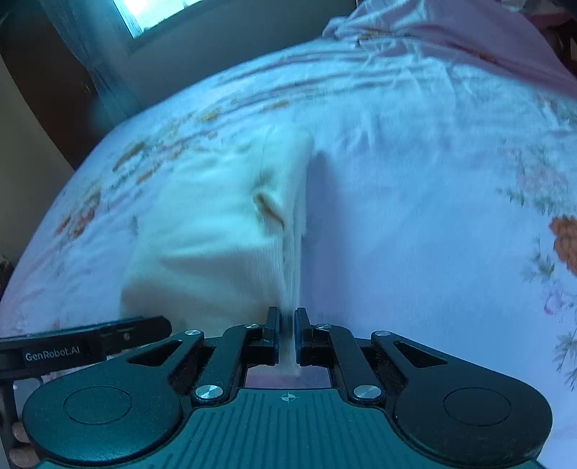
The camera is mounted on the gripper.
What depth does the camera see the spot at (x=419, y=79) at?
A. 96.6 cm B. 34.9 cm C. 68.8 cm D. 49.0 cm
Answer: B. 34.9 cm
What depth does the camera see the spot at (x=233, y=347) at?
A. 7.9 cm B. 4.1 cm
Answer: A. 7.9 cm
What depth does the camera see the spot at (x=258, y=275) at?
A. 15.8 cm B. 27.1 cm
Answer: A. 15.8 cm
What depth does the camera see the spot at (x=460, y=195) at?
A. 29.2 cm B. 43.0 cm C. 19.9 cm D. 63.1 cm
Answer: C. 19.9 cm
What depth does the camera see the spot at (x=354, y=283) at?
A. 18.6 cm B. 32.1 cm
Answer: A. 18.6 cm
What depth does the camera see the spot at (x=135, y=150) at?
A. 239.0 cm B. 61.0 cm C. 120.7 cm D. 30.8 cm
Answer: B. 61.0 cm
